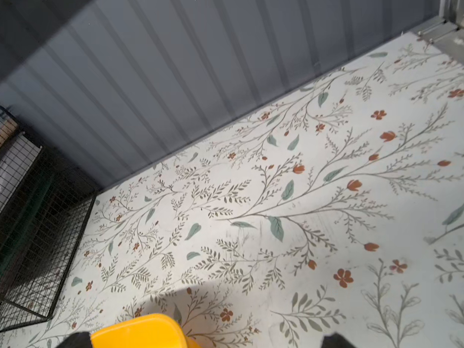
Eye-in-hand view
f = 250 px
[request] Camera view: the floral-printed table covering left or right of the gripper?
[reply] Right.
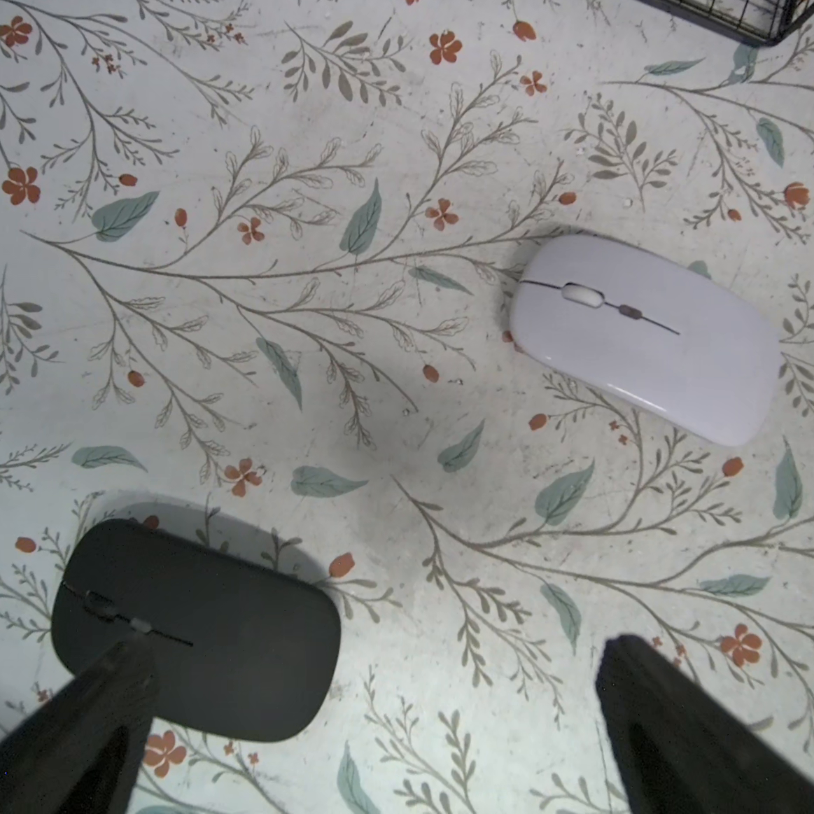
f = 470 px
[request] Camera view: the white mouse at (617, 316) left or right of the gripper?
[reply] Right.
